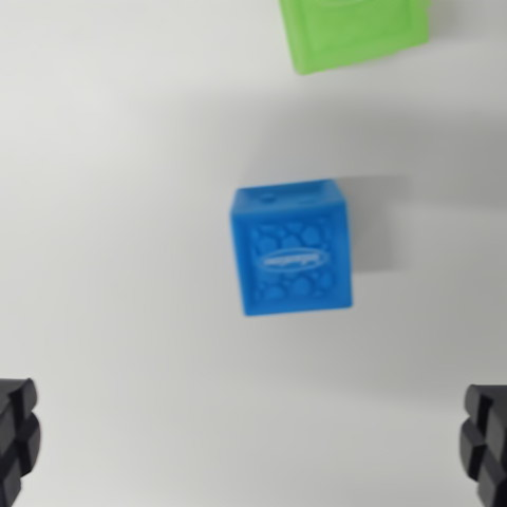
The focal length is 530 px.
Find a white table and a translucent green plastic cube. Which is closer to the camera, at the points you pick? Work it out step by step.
White table: at (74, 211), depth ≈ 29.5 cm
Translucent green plastic cube: at (354, 32), depth ≈ 21.7 cm
Depths: 21.7 < 29.5
Closer to the camera: translucent green plastic cube
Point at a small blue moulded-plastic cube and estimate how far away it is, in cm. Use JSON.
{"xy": [292, 248], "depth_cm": 24.8}
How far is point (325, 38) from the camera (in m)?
0.22
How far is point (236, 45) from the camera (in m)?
0.27
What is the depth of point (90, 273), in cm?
30.7
